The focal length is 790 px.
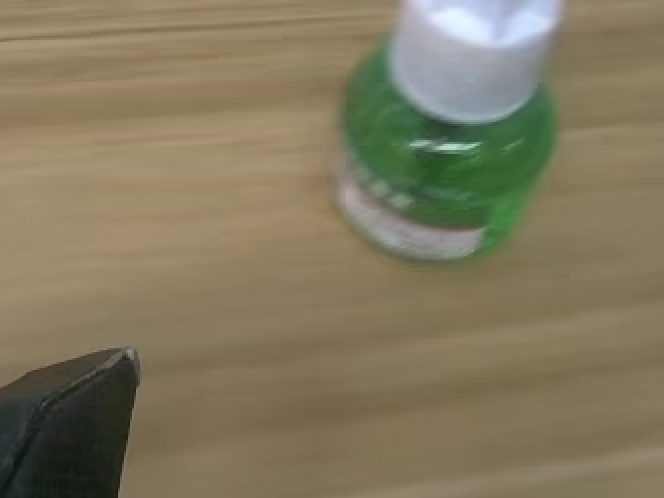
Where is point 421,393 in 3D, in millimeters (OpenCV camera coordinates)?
(19, 31, 167)

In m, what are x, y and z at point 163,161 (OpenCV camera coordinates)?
(-0.041, -0.021, 0.195)

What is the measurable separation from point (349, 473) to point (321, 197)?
0.223 feet

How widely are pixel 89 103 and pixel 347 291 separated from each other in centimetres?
8.3

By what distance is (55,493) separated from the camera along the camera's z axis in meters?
0.071

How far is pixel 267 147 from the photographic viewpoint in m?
0.199

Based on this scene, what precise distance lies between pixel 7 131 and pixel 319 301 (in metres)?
0.089

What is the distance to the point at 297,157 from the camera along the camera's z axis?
0.197 meters

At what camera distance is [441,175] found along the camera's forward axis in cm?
15.8

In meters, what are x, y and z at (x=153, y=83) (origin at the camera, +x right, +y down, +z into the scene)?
(-0.046, -0.042, 0.208)

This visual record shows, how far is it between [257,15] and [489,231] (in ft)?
0.314

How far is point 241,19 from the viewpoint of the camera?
0.727ft

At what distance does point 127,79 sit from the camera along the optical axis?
20.8 centimetres

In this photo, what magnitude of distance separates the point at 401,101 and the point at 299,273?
4.8cm

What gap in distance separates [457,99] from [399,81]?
12mm

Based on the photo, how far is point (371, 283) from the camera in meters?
0.181

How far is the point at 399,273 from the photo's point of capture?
183mm

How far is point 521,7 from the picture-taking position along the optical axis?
0.449 ft
